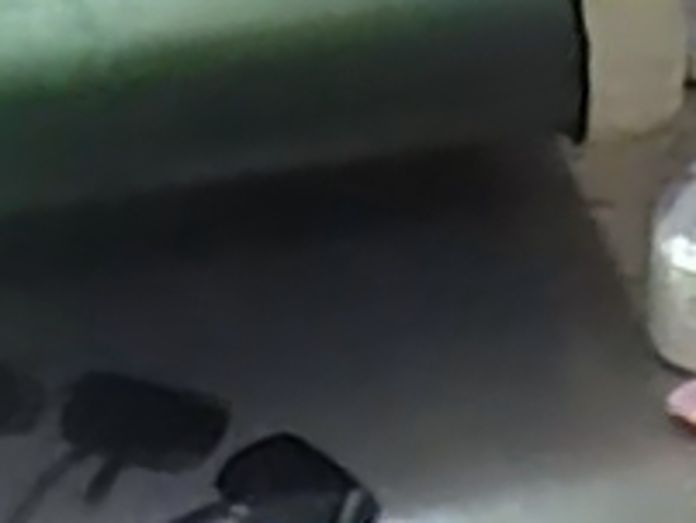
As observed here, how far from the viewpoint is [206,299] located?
31.67 inches

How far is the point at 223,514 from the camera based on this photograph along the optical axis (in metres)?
0.714

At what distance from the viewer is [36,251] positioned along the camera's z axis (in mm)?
785

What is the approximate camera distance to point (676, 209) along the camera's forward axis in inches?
29.11

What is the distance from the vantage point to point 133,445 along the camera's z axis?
0.734 m

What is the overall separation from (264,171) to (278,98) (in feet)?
0.108

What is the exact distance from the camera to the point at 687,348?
0.730 metres

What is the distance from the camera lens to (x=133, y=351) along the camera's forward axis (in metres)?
0.808

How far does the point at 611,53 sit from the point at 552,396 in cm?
17.5

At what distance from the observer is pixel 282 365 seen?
32.09 inches

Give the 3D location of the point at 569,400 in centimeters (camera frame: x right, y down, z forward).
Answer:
(9.2, 5.7, 84.0)

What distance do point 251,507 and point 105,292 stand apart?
4.98 inches

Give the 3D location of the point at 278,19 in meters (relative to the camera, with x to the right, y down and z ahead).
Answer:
(-0.025, -0.088, 0.736)

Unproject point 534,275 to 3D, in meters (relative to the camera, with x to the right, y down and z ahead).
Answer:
(0.076, 0.006, 0.827)

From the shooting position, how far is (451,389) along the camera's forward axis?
83.3 cm
